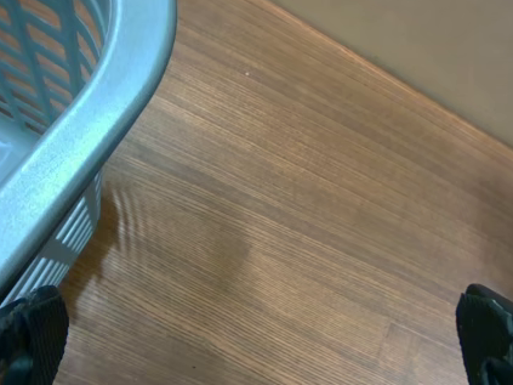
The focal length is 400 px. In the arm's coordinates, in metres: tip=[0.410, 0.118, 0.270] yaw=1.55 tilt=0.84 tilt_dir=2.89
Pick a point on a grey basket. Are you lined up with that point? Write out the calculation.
Grey basket: at (24, 32)
Going straight down, the gripper lands at: (182, 310)
Error right in the image ~ -0.106 m
Error up in the image ~ 0.136 m
Image right, in the arm's axes = (cos(yaw), sin(yaw)) = (cos(1.55), sin(1.55)) = (0.021, 1.000)
Image up, in the arm's axes = (-sin(yaw), cos(yaw)) = (-1.000, 0.021)
Move = error right * image right + error up * image up = -0.106 * (0.021, 1.000) + 0.136 * (-1.000, 0.021) = (-0.138, -0.103) m
Target = tip + move = (0.410, 0.118) + (-0.138, -0.103) = (0.272, 0.015) m
Distance to move = sqrt((-0.138)**2 + (-0.103)**2) = 0.172 m
Lined up (within 0.02 m)? 0.172 >= 0.02, so no
